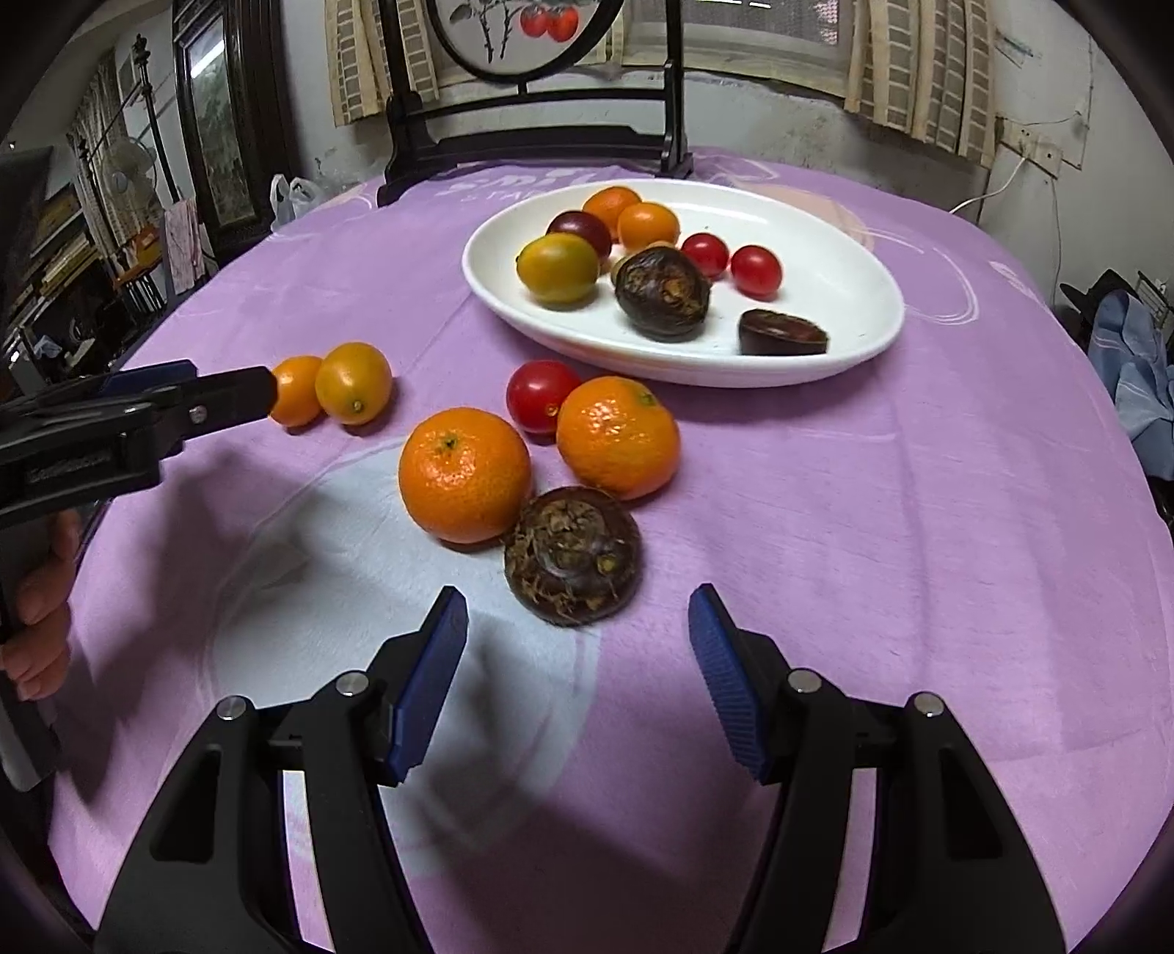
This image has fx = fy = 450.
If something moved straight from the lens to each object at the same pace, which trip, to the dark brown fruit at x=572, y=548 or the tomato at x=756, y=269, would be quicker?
the dark brown fruit
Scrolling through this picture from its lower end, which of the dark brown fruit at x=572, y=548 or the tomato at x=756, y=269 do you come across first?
the dark brown fruit
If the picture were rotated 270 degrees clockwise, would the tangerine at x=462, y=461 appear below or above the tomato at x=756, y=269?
below
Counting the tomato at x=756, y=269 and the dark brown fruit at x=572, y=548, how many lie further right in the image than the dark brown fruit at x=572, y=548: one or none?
one
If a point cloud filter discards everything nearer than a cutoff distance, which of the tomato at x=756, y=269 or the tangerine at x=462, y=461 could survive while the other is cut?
the tomato
